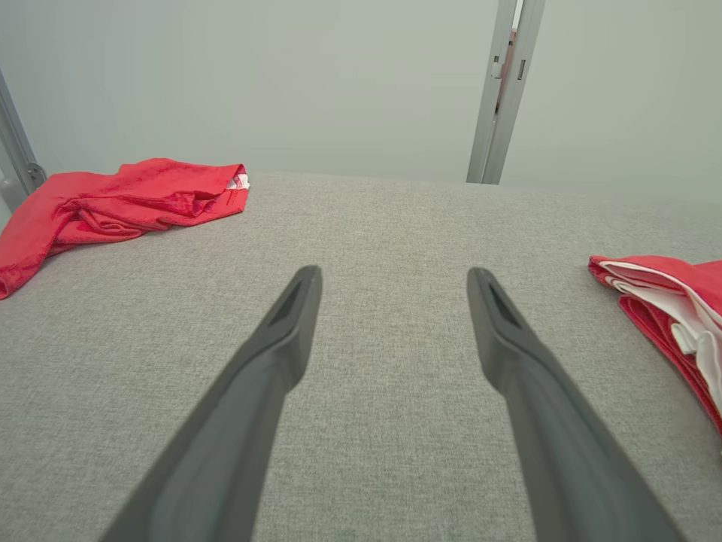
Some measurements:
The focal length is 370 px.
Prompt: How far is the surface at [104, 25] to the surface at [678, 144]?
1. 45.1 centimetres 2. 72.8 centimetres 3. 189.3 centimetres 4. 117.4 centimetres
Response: 4

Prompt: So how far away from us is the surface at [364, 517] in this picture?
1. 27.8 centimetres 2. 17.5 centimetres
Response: 2

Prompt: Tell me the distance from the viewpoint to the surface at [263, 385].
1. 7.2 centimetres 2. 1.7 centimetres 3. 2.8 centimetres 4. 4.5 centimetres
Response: 1

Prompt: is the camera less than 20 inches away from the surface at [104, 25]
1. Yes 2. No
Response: 2

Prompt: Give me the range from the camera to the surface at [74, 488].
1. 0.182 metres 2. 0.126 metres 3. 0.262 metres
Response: 1

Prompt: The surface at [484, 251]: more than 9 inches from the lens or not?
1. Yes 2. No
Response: 1

